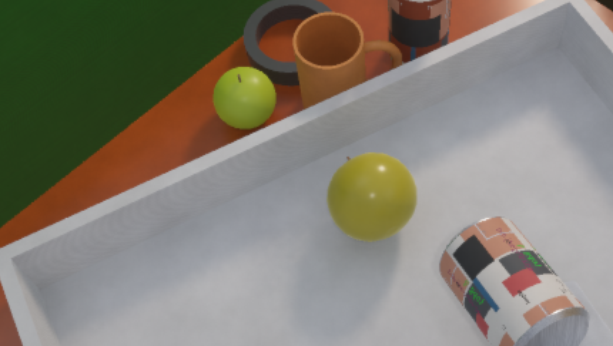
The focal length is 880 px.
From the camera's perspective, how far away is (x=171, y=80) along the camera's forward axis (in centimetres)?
136.9

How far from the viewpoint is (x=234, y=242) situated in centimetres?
84.2

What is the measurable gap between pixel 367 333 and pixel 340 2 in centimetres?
38.5

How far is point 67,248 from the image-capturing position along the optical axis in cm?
80.2

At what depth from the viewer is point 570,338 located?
66.2 centimetres

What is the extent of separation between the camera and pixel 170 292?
0.822 meters

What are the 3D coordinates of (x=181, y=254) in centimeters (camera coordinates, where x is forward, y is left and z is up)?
(84.1, 11.8, -7.7)

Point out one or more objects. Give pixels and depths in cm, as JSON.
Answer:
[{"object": "can", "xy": [513, 295], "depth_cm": 65.2}, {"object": "mug", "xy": [334, 49], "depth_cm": 88.5}]

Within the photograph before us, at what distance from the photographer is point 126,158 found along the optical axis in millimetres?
902

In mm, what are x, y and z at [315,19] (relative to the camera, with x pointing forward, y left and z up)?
(841, -9, 146)

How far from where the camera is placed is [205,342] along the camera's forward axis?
2.609ft

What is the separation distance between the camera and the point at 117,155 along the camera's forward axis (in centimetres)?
90.5
